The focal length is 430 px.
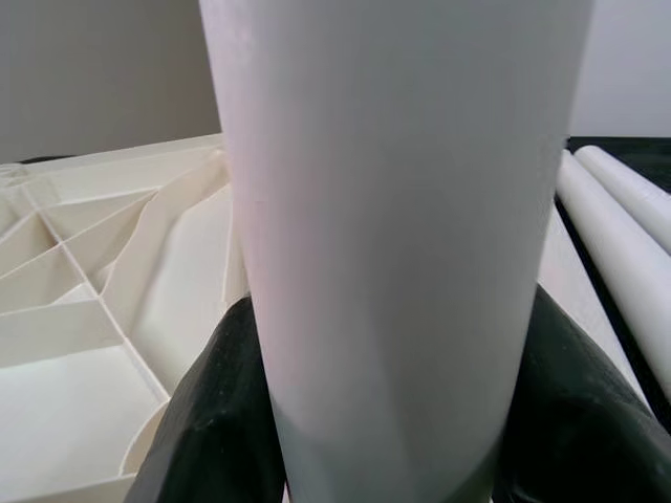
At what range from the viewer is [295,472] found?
0.212ft

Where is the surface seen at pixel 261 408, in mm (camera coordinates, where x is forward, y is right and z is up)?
(59, -10, -23)

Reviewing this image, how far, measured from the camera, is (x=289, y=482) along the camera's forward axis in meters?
0.067

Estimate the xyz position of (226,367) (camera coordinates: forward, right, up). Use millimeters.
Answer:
(61, -16, -17)

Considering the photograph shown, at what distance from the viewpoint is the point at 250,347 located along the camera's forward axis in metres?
0.064

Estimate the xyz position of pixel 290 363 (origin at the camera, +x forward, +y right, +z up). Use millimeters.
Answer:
(56, -6, -15)

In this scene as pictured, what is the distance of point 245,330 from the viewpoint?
0.067 metres

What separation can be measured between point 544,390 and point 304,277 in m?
0.035

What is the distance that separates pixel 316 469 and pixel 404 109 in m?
0.050

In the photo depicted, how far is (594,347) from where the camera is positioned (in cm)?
6.3

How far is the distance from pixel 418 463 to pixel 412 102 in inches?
1.81

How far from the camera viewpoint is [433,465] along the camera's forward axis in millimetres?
57

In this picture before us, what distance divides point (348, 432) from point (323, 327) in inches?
0.60

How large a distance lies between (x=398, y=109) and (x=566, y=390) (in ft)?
0.136

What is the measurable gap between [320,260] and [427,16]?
0.094 ft

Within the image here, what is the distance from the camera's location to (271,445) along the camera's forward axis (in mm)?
62

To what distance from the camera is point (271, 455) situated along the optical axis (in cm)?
6.2

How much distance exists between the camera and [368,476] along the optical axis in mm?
58
